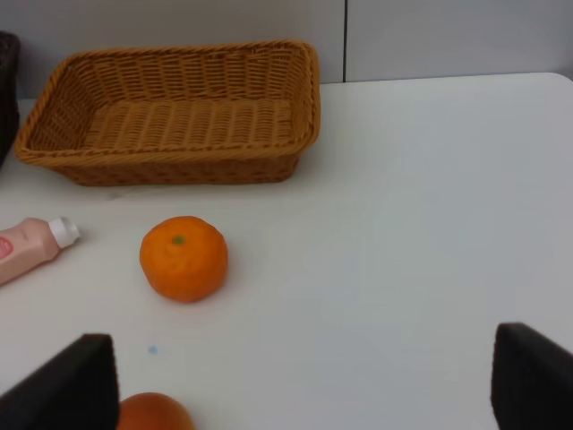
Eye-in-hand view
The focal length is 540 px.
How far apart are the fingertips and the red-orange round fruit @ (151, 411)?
approx. 25.1 centimeters
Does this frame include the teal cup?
no
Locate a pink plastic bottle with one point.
(23, 252)
